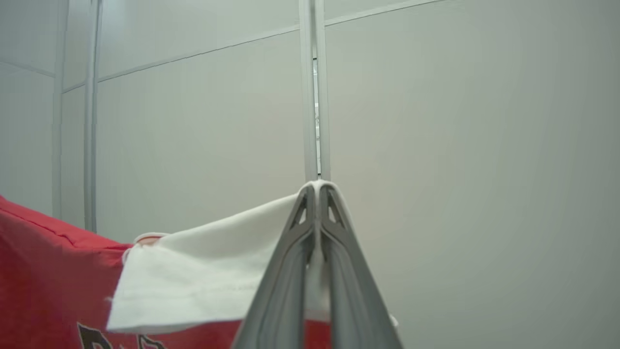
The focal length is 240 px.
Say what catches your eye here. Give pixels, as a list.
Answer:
- sleeve [203, 276]

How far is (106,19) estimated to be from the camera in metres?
0.993

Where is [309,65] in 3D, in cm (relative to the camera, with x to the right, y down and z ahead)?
(0.0, -34.1, 75.4)

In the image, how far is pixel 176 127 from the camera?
2.951 ft

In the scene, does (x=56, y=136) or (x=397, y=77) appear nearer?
(x=397, y=77)

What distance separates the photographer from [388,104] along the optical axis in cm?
69.4

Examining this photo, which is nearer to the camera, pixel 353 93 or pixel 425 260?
pixel 425 260

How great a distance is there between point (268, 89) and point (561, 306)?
100.1cm

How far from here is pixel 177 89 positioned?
901 mm

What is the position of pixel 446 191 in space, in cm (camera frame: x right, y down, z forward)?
(36.9, 5.1, 64.0)

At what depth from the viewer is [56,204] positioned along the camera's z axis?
94.9 cm

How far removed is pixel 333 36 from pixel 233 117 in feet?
1.388

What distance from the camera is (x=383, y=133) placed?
0.695 meters

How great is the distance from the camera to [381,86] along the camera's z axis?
701 mm

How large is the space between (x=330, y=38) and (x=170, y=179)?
2.500 feet

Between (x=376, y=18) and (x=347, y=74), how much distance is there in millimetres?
185

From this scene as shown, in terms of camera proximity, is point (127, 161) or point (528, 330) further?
point (127, 161)

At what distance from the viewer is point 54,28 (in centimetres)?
95.5
